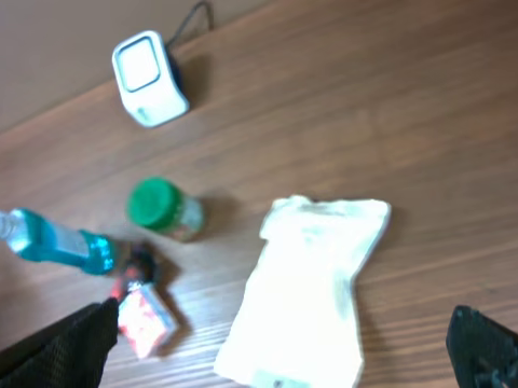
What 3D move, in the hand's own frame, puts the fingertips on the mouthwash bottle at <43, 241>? 291 mm left, 160 mm down, 288 mm forward
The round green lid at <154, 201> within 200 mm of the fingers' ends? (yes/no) no
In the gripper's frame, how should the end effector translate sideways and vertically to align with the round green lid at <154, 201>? 153 mm left, 114 mm down
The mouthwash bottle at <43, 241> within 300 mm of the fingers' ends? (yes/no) no
